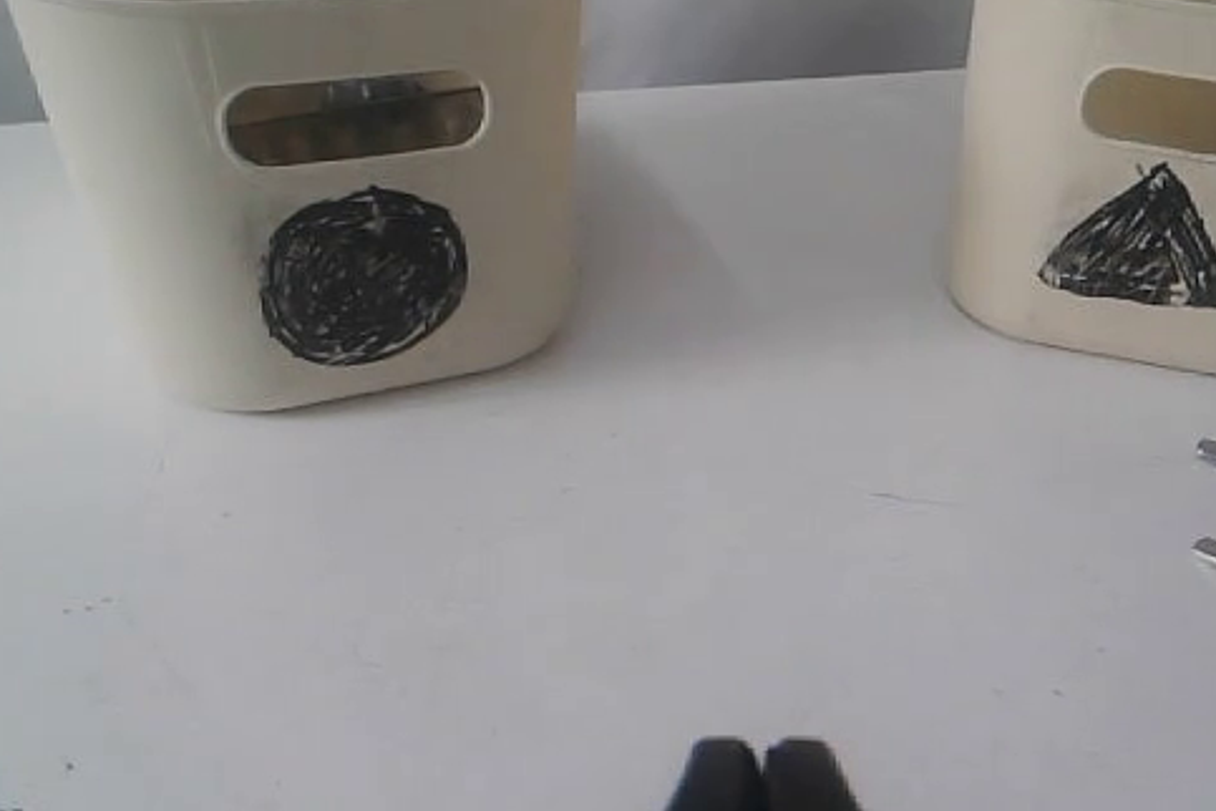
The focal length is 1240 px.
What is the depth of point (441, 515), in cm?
39.2
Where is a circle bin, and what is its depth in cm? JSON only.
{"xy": [298, 175], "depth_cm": 37.1}
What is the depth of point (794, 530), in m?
0.398
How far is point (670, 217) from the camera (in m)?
0.587
